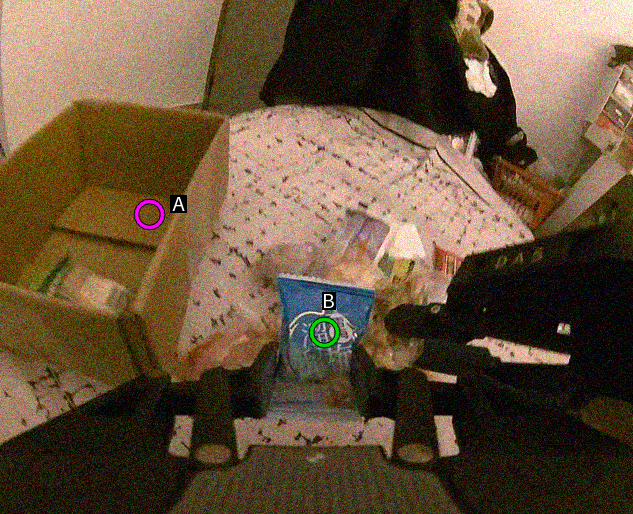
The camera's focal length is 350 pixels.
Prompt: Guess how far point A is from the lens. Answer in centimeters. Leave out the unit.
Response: 28.9

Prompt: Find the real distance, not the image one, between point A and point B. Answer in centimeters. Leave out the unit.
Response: 22.8

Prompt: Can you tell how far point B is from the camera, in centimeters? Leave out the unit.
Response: 13.6

